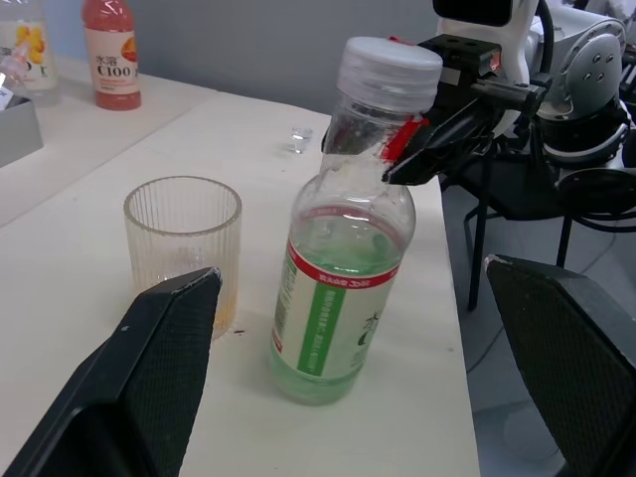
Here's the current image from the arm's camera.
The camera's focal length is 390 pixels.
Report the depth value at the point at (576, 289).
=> Approx. 7.2cm
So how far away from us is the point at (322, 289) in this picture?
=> Approx. 18.9cm
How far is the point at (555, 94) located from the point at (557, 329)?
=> Approx. 26.8cm
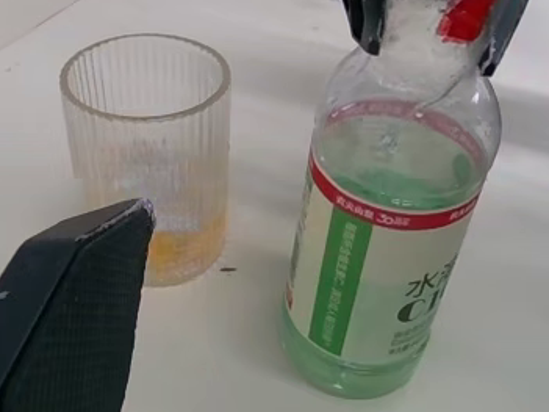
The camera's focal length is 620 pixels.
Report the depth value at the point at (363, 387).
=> Approx. 24.4cm
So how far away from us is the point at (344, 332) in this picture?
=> Approx. 22.3cm
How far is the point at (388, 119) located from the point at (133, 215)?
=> Approx. 10.2cm
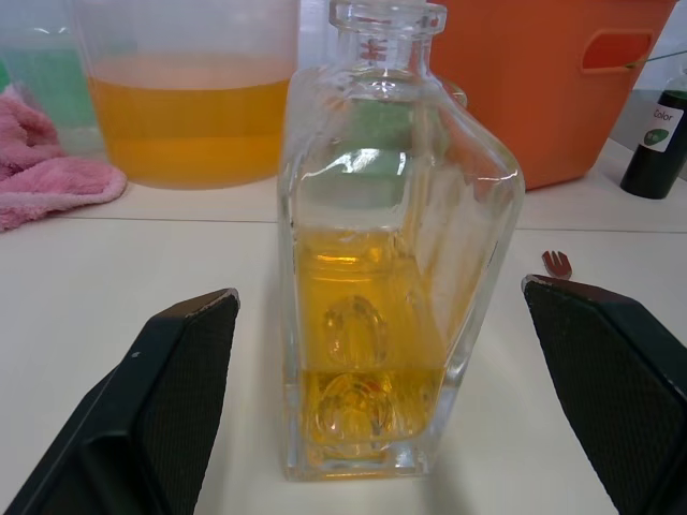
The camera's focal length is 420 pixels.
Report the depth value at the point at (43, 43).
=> Approx. 31.4cm
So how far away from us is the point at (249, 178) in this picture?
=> Approx. 33.9cm
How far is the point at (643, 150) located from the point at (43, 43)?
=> Approx. 48.8cm
